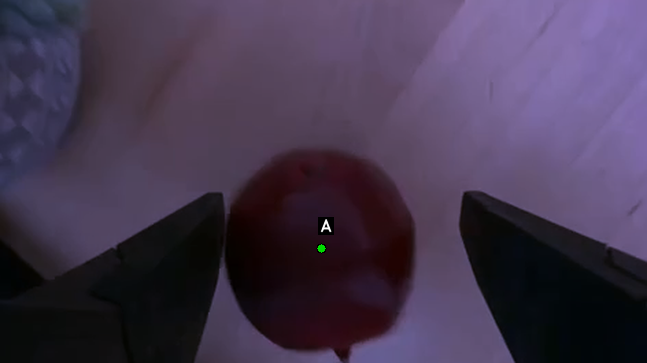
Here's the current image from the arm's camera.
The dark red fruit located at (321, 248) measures 0.044 m across.
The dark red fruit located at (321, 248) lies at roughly 0.094 m from the camera.
